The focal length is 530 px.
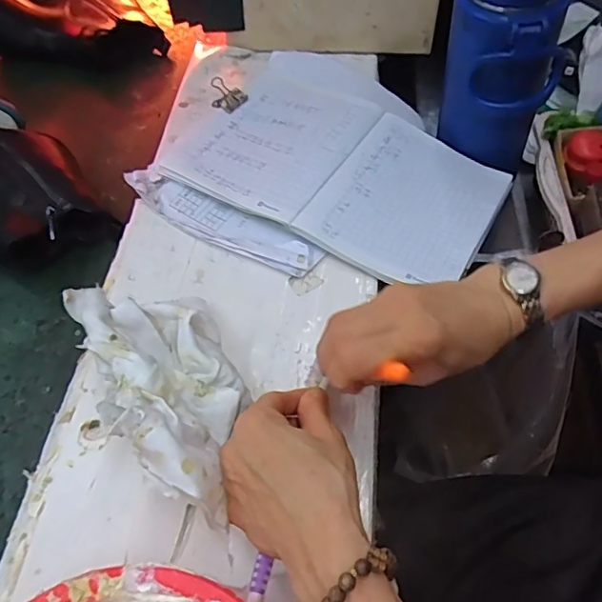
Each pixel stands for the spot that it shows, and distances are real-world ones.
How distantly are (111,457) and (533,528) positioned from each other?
317 millimetres

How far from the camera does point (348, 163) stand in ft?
1.754

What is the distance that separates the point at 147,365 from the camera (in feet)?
1.170

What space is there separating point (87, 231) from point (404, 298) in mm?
343

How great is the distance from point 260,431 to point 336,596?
3.88 inches

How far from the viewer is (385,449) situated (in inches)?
25.02

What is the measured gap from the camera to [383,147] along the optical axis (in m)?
0.554

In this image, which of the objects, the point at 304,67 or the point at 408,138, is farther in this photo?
the point at 304,67

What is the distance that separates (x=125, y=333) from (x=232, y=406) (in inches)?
3.84

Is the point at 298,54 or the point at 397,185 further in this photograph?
the point at 298,54

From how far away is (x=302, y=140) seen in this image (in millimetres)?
554

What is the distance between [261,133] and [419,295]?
299mm

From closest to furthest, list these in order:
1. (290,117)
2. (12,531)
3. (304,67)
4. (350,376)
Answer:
(350,376)
(12,531)
(290,117)
(304,67)

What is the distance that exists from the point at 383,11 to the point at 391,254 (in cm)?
31.6

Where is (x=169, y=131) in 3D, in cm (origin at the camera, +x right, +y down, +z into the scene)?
(-14.3, -18.4, 57.9)

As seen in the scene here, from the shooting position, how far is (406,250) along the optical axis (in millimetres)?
489

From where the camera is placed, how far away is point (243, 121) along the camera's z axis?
22.73 inches

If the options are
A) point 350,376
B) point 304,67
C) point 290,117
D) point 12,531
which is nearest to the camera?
point 350,376

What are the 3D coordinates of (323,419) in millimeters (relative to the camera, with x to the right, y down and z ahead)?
(15, 78, 352)

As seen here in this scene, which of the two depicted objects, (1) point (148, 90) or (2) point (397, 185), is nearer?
(2) point (397, 185)

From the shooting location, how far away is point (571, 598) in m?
0.351

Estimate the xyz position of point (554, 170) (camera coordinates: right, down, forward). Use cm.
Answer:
(27.2, -13.9, 57.1)

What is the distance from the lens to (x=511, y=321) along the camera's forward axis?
36.1cm
